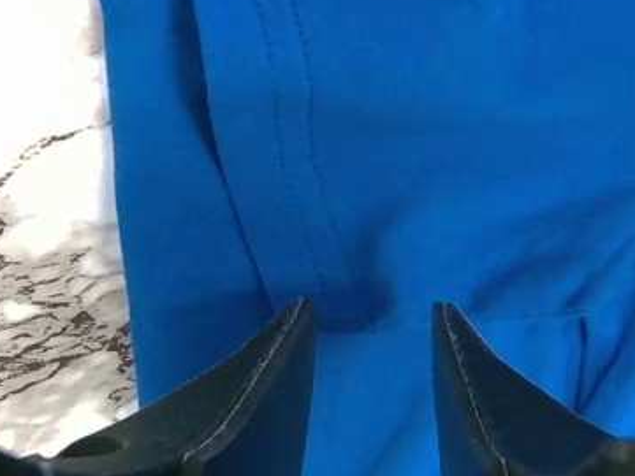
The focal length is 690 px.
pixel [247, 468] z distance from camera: 3.5 inches
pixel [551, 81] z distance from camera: 6.4 inches
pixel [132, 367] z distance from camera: 6.3 inches
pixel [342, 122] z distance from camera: 5.9 inches
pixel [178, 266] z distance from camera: 6.0 inches
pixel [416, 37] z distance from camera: 5.7 inches
